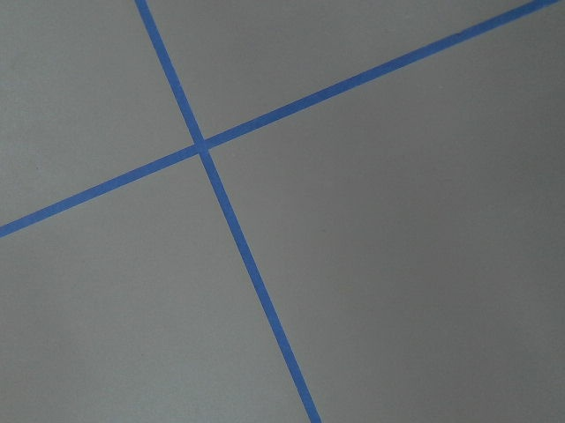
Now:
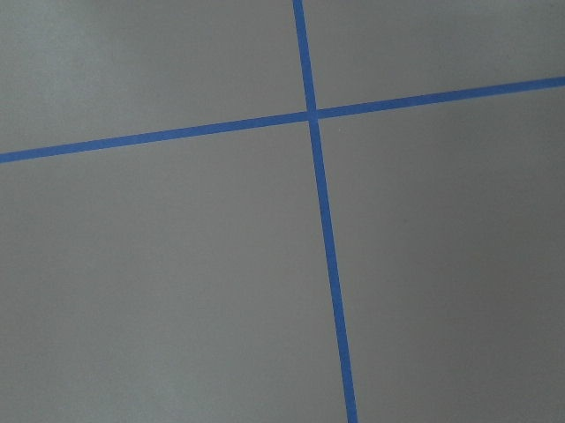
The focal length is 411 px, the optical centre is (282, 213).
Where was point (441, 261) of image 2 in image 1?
[371, 261]
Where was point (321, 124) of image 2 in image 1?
[213, 154]
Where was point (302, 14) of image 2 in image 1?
[161, 42]
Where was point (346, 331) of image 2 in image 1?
[295, 356]
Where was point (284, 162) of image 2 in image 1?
[186, 203]
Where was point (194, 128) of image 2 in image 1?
[84, 192]
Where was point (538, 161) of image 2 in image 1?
[444, 133]
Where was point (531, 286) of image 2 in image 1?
[467, 263]
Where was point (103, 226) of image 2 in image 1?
[23, 317]
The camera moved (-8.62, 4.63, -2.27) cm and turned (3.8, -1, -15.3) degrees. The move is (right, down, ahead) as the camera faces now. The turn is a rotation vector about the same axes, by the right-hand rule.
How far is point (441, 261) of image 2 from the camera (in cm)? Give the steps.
In image 1: (371, 261)
Lens distortion: small
Without the rotation = (371, 261) rotated by (-3.8, 1, 15.3) degrees = (360, 312)
Shift in x = 360 - 441 = -81 px
Pixels from centre = 360 - 282 = 78 px
Depth = (focal length * move right - pixels from centre * move ahead) / shift = (411 * (-8.62) - 78 * (-2.27)) / (-81) = (-3542.82 - (-177.06)) / (-81) = -3365.76 / (-81) = 41.6 cm
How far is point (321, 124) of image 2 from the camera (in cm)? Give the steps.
In image 1: (213, 154)
Lens distortion: small
Without the rotation = (213, 154) rotated by (-3.8, 1, 15.3) degrees = (235, 166)
Shift in x = 235 - 321 = -86 px
Pixels from centre = 235 - 282 = -47 px
Depth = (focal length * move right - pixels from centre * move ahead) / shift = (411 * (-8.62) - (-47) * (-2.27)) / (-86) = (-3542.82 - 106.69) / (-86) = -3649.51 / (-86) = 42.4 cm
